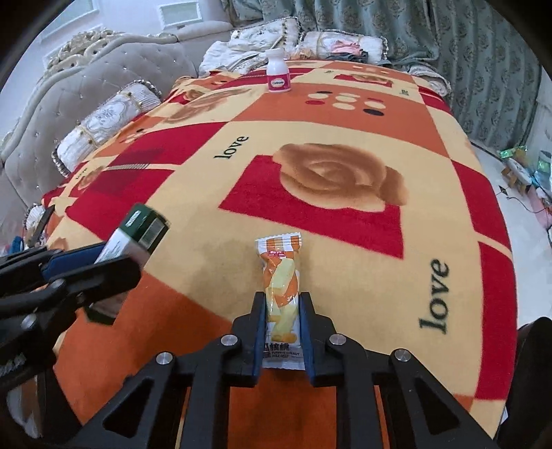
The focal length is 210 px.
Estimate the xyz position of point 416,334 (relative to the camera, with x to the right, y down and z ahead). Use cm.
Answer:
(8.6, 5.5, 10.2)

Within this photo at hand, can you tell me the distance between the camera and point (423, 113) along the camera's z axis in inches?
10.81

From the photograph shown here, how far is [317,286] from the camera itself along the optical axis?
132mm

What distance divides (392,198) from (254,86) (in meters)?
0.47

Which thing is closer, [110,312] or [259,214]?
[110,312]

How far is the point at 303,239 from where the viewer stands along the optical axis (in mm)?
152

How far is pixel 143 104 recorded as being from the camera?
0.71 m

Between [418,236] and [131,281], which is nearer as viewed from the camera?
[131,281]

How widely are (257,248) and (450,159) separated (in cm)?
26.9

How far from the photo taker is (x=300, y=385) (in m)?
0.10

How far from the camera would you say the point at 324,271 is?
0.448 ft

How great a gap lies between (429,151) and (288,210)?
0.21 m

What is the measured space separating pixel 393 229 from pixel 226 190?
0.499 ft

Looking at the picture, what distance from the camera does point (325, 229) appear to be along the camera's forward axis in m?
0.15

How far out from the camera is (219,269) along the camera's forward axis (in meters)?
0.15

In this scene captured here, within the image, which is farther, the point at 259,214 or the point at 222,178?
the point at 222,178

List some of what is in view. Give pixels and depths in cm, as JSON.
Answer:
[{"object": "bed", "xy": [345, 221], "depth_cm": 15.7}]

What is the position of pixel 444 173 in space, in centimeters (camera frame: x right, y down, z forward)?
(18.8, -8.2, 17.6)
